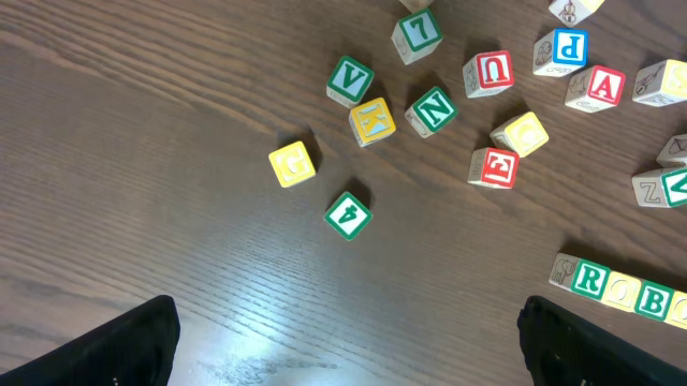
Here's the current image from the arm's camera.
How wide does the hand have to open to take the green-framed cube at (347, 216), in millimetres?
31
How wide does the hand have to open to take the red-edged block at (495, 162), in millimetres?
37
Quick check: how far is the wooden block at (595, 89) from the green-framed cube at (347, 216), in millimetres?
239
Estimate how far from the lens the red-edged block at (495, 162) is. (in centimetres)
29.3
